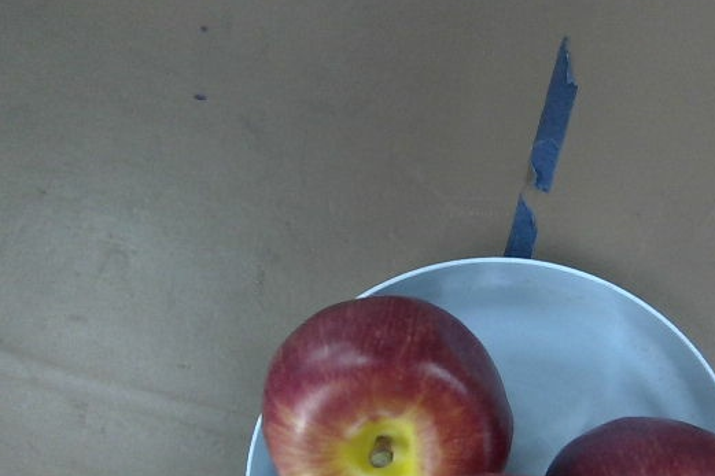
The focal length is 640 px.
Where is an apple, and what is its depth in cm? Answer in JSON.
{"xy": [386, 403], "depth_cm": 17.6}
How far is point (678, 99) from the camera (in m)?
0.23
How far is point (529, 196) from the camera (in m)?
0.23
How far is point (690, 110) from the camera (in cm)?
22.7
